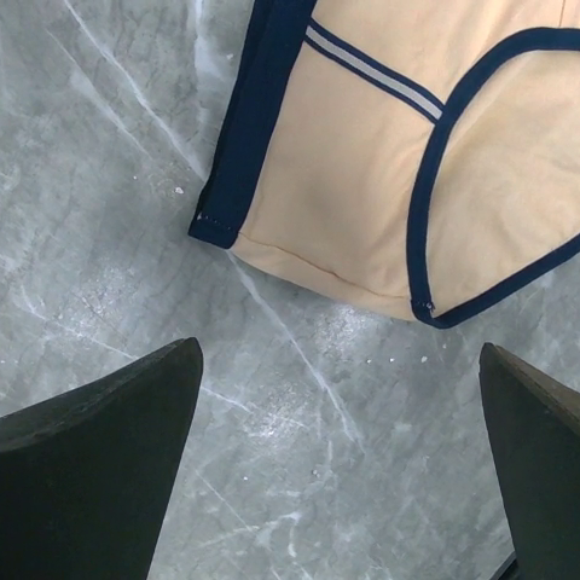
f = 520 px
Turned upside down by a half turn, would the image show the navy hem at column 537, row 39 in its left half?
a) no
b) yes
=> b)
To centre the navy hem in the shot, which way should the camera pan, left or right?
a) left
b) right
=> b)
